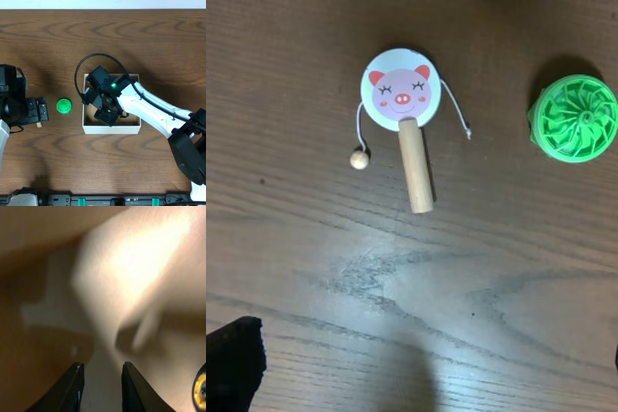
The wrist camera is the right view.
Q1. What is the projected distance from the fingertips to the green ribbed ball at (x=576, y=117) along the approach direction in mm? No need to be exact. Leave out the unit.
A1. 147

Q2. Where is the green ribbed ball at (x=576, y=117) left-right relative to the gripper fingers, and how far in mm? No need to be exact. Leave out the unit. Positive means left.
A2. -83

Q3. In the end effector's frame, what displacement reaches the pig-face rattle drum at (x=402, y=99) in mm? No need to be exact. Leave out the unit. Positive means left and up and forward.
A3. [20, 31, 165]

